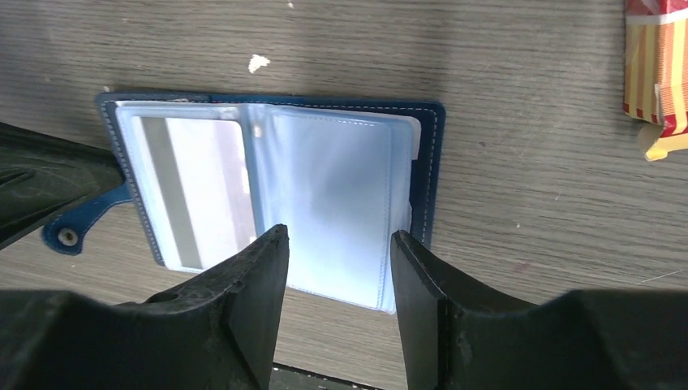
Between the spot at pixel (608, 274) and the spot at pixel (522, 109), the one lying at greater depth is the spot at pixel (608, 274).
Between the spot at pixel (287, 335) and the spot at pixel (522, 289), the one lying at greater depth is the spot at pixel (287, 335).
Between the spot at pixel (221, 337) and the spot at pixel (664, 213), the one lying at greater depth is the spot at pixel (664, 213).
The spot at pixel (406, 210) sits 15 cm from the camera.
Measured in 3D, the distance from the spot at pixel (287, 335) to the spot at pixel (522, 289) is 14 cm.
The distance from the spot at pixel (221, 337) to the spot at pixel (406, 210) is 9 cm.
